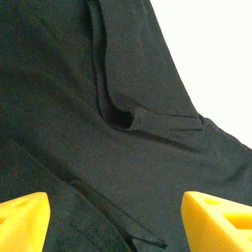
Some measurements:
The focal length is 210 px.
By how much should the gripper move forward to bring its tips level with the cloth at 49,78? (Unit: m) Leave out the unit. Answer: 0.075
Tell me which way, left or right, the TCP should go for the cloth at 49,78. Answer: left
